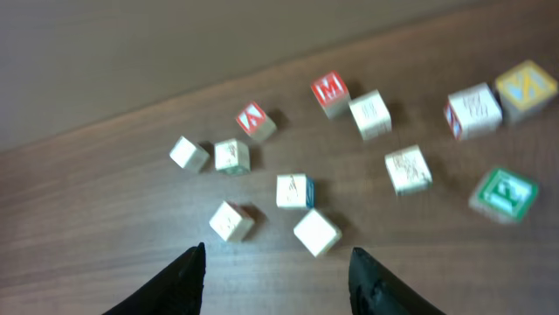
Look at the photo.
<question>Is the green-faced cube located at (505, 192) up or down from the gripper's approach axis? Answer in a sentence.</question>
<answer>For pointing at the green-faced cube located at (505, 192), the required vertical shift in the end effector's frame is down.</answer>
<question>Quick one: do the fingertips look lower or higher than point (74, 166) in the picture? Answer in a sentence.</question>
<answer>In the picture, the fingertips appear lower than point (74, 166).</answer>
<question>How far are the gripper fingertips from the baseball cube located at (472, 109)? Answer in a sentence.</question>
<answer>The fingertips are 23.2 cm from the baseball cube located at (472, 109).</answer>
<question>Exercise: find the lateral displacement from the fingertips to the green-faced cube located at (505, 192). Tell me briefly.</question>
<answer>Maybe 17.2 cm to the right.</answer>
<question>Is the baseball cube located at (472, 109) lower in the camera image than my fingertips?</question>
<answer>No.</answer>
